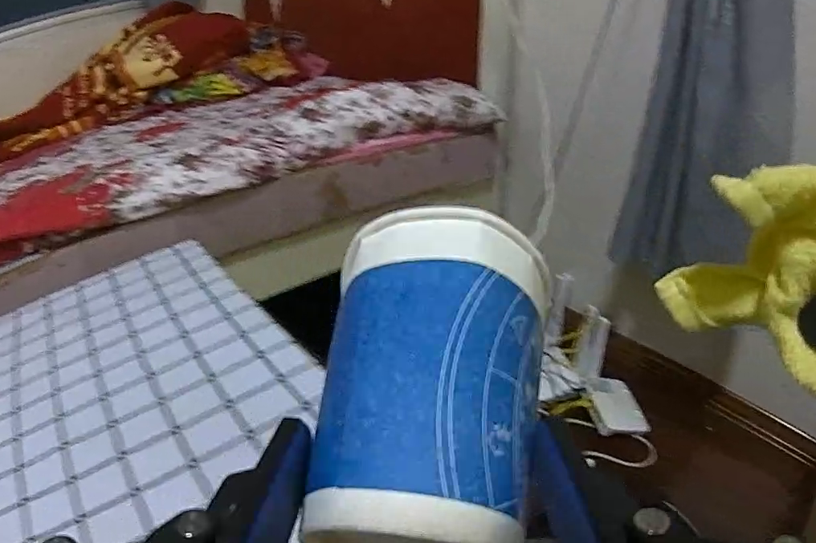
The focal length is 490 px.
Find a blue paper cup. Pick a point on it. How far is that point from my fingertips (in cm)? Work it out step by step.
Where the fingertips would meet: pixel (418, 428), depth ≈ 13.1 cm
Blue paper cup: pixel (418, 468), depth ≈ 9.2 cm
Ahead = object depth − fingertip depth = 9.2 − 13.1 = -3.9 cm
Right of the fingertips ≈ 0.0 cm
Down from the fingertips ≈ -0.2 cm
Distance = √(ahead² + right² + down²) = √((-3.9)² + 0.0² + (-0.2)²) = 3.9 cm
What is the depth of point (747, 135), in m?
0.535
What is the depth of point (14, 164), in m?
0.828
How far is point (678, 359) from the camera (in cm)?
92.9
